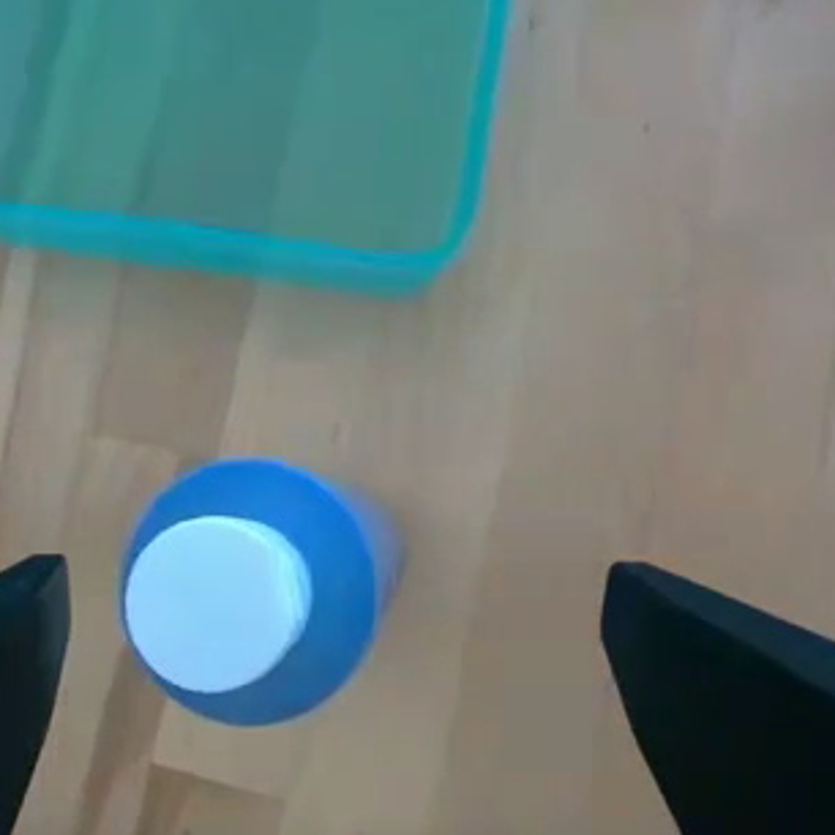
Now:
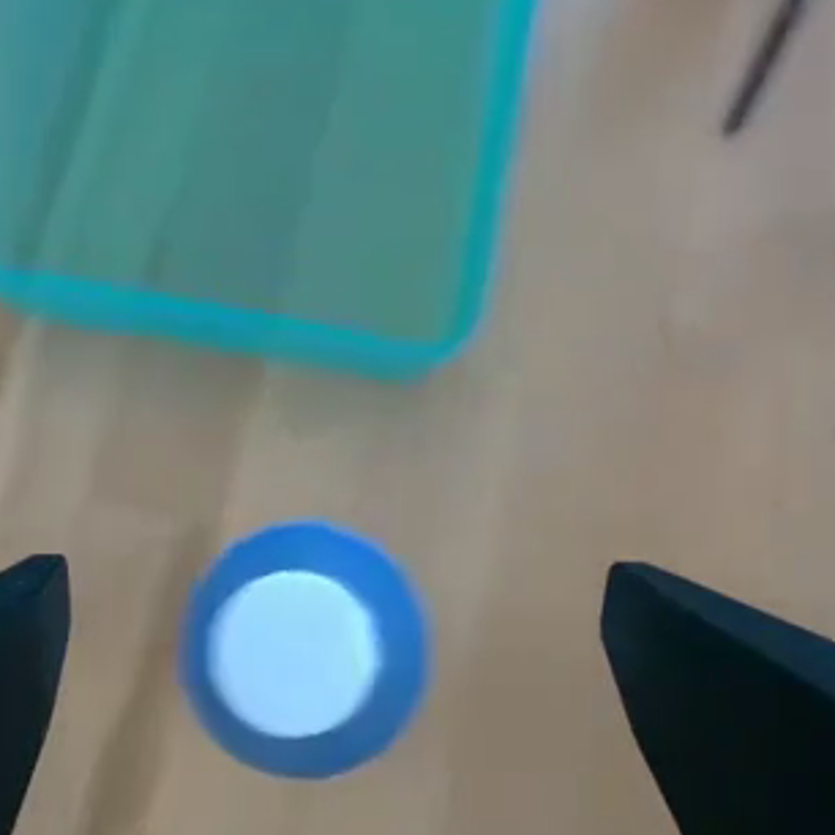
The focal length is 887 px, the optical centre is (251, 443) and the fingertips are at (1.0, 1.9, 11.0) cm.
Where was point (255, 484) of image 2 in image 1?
[252, 407]
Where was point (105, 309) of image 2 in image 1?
[89, 238]
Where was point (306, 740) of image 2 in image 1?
[236, 694]
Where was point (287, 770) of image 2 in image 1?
[244, 721]
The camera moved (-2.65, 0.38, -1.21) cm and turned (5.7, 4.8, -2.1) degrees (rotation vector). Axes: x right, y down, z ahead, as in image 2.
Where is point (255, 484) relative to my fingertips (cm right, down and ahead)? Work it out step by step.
Match in image 1: (252, 407)
Lens distortion: small
Corrected for the turn = (252, 407) rotated by (-5.7, -4.8, 2.1) degrees = (177, 494)
Shift in x = 177 - 255 = -78 px
Pixels from centre = 177 - 251 = -74 px
Depth = (focal length × move right - pixels from centre × move ahead) / shift = (887 × (-2.65) - (-74) × (-1.21)) / (-78) = (-2350.55 - 89.54) / (-78) = -2440.09 / (-78) = 31.3 cm
Right of the camera = (x - centre x) × depth / focal length = (255 - 251) × 31.3 / 887 = 0.1 cm
Down from the camera = (y - centre y) × depth / focal length = (484 - 443) × 31.3 / 887 = 1.4 cm
From the fingertips = (right, down, depth) - fingertips = (0.1, 1.4, 31.3) - (1.0, 1.9, 11.0) = (-0.9, -0.5, 20.3) cm
Between the fingers? no
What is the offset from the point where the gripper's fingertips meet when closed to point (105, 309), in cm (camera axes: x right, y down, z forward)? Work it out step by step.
Match in image 1: (89, 238)
Lens distortion: small
Corrected for the turn = (89, 238) rotated by (-5.7, -4.8, 2.1) degrees = (21, 319)
Shift in x = 21 - 105 = -84 px
Pixels from centre = 21 - 251 = -230 px
Depth = (focal length × move right - pixels from centre × move ahead) / shift = (887 × (-2.65) - (-230) × (-1.21)) / (-84) = (-2350.55 - 278.3) / (-84) = -2628.85 / (-84) = 31.3 cm
Right of the camera = (x - centre x) × depth / focal length = (105 - 251) × 31.3 / 887 = -5.2 cm
Down from the camera = (y - centre y) × depth / focal length = (309 - 443) × 31.3 / 887 = -4.7 cm
From the fingertips = (right, down, depth) - fingertips = (-5.2, -4.7, 31.3) - (1.0, 1.9, 11.0) = (-6.2, -6.6, 20.3) cm
Between the fingers? no
